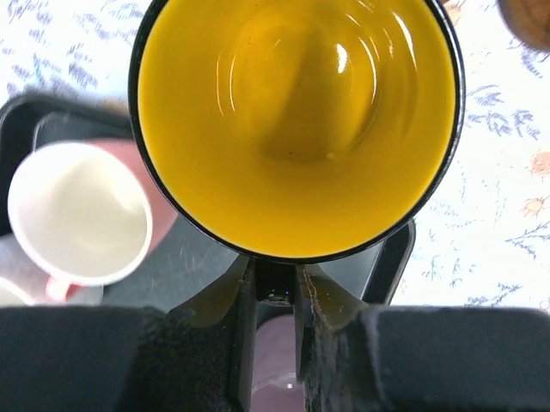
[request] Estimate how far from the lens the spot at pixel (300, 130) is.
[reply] 167 mm
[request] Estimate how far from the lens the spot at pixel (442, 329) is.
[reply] 33 mm
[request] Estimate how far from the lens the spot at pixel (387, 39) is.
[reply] 114 mm
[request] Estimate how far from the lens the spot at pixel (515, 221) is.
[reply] 289 mm
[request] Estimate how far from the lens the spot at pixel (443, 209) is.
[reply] 288 mm
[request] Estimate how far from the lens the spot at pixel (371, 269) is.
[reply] 302 mm
